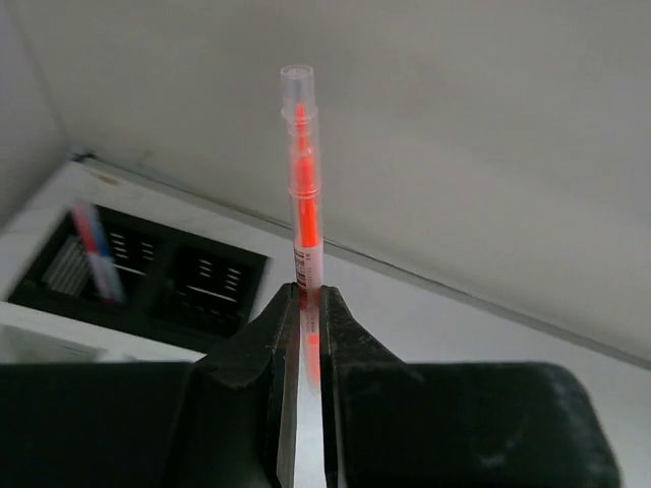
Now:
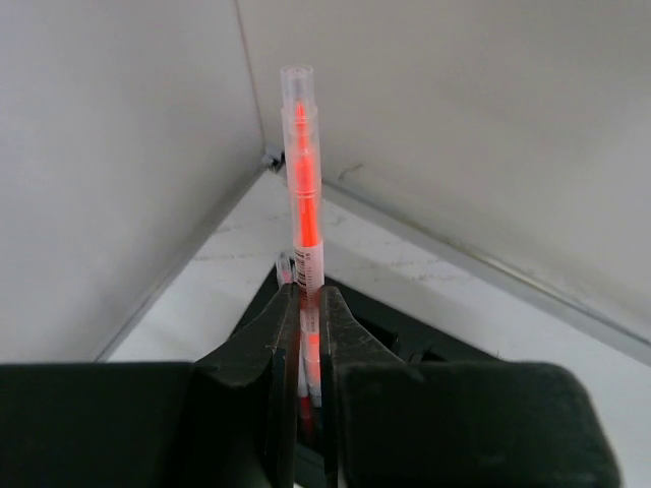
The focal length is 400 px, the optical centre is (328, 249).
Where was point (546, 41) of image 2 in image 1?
[233, 61]
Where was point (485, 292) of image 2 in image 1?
[254, 235]
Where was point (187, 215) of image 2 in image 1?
out of view
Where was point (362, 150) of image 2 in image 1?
[148, 140]
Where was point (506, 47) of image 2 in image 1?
[214, 64]
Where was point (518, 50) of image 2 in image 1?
[221, 66]
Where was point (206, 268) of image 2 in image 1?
[20, 240]
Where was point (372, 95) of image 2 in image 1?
[144, 96]
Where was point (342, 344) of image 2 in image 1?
on the gripper
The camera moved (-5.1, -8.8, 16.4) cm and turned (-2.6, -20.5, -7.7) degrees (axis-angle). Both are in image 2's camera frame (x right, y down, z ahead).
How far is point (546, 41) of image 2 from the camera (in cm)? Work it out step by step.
In image 1: (233, 61)
Lens distortion: small
With the camera's turn undone = (233, 61) rotated by (2.6, 20.5, 7.7) degrees = (405, 38)
Shift in x = 405 - 546 = -141 px
Pixels from centre = 405 - 328 = 77 px
Depth = (focal length * move right - pixels from centre * move ahead) / shift = (400 * (-5.1) - 77 * 16.4) / (-141) = (-2040 - 1262.8) / (-141) = -3302.8 / (-141) = 23.4 cm
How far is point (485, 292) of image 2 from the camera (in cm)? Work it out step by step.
In image 1: (254, 235)
Lens distortion: small
With the camera's turn undone = (254, 235) rotated by (2.6, 20.5, 7.7) degrees = (402, 217)
Shift in x = 402 - 485 = -83 px
Pixels from centre = 402 - 328 = 74 px
Depth = (focal length * move right - pixels from centre * move ahead) / shift = (400 * (-5.1) - 74 * 16.4) / (-83) = (-2040 - 1213.6) / (-83) = -3253.6 / (-83) = 39.2 cm
